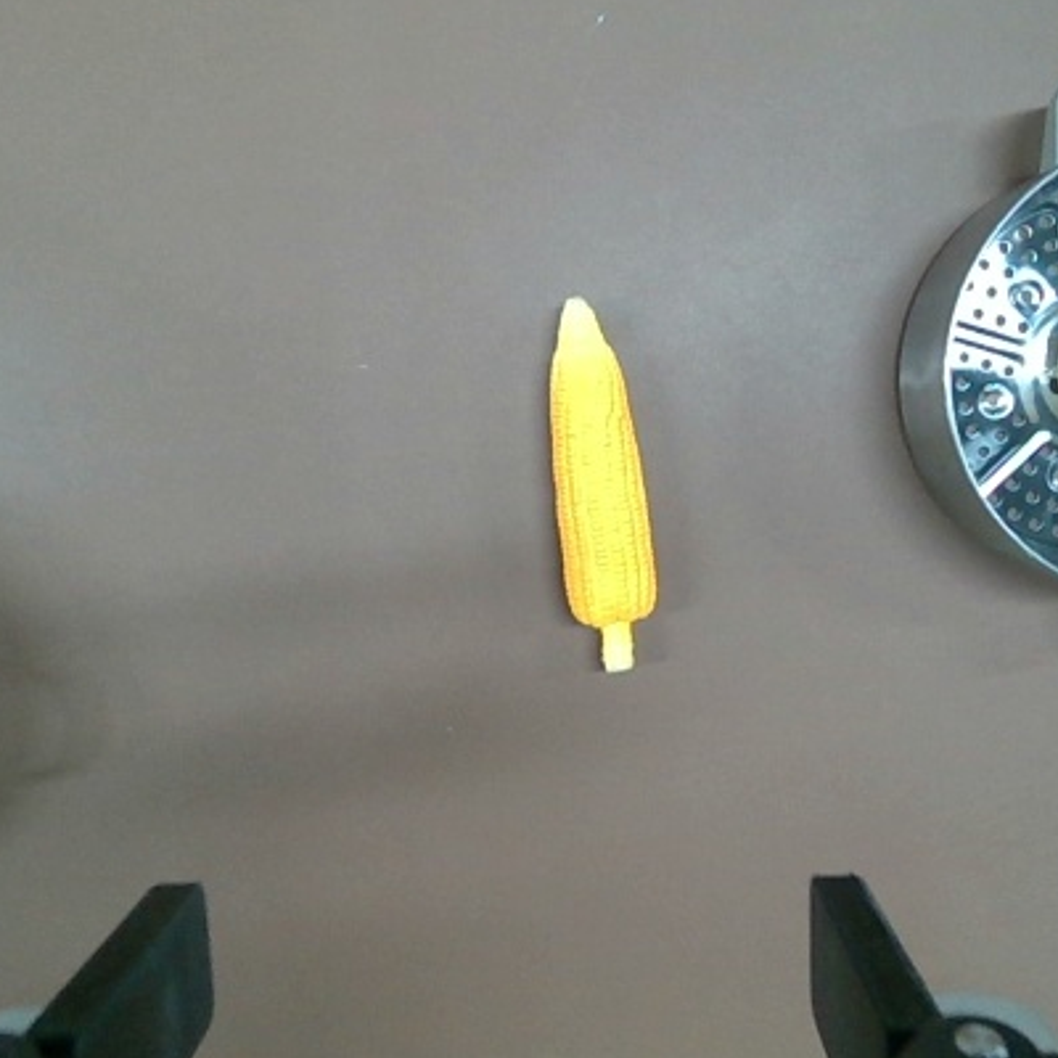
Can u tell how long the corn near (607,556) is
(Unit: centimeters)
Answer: 20.9cm.
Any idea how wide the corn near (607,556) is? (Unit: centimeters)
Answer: 4.6cm.
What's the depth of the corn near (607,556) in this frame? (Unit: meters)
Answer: 0.560m.
